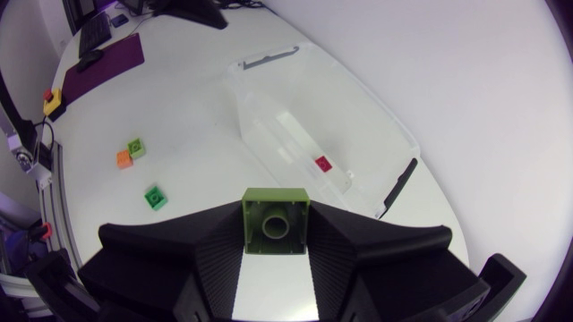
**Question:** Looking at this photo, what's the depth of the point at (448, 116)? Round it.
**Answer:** 40 centimeters

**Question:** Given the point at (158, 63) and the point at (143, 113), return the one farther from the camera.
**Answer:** the point at (158, 63)

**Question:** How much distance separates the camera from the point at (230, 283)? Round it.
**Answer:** 7 centimeters

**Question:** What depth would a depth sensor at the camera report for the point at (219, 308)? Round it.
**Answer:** 5 centimeters

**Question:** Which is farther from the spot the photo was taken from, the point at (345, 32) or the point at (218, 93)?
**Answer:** the point at (345, 32)

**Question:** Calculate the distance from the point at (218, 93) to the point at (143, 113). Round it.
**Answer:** 19 centimeters

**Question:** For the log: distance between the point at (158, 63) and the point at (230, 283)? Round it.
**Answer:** 62 centimeters

